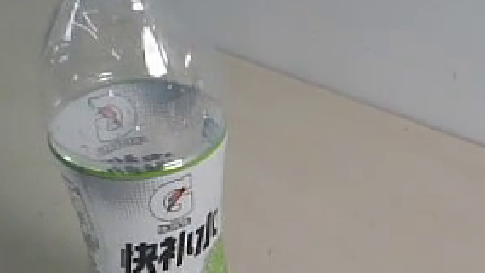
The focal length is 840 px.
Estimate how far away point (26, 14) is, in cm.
66.4
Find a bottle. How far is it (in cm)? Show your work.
Position in the image: (136, 123)
Edges: (62, 165), (225, 128)
Apparent size = sqrt((225 - 62)^2 + (165 - 128)^2) = 167 px
Physical size: about 5.8 cm
Distance from the camera = focal length * physical size / apparent size = 840 * 5.8 / 167 = 29.2 cm
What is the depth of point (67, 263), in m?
0.467
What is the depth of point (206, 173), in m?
0.309
